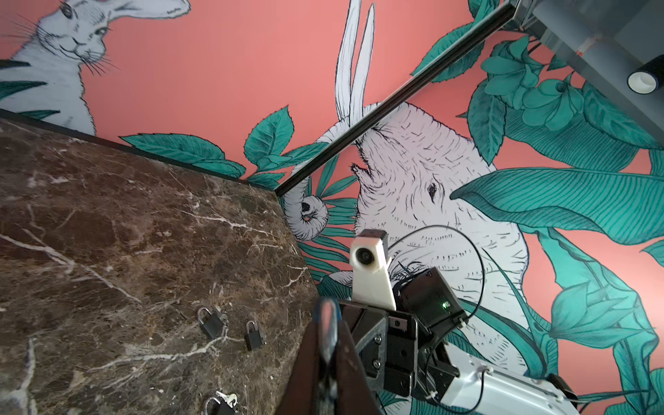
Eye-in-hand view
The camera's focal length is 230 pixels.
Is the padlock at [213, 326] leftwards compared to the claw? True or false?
true

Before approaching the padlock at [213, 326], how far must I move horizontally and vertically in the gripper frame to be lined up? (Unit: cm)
It's 19.1 centimetres left and 27.8 centimetres down in the gripper's frame.

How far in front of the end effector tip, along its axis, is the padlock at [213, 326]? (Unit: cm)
That'd be 21.2 centimetres.

